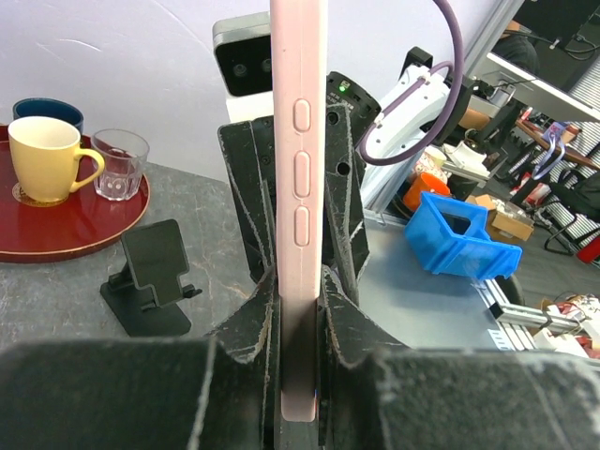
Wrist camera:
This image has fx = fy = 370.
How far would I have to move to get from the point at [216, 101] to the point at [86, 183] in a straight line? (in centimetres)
28.0cm.

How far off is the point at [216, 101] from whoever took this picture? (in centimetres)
70.1cm.

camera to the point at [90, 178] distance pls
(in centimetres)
54.2cm.

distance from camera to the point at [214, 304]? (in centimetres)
53.0cm.

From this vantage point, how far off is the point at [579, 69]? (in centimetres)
346.0cm.

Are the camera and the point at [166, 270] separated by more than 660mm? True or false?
False.

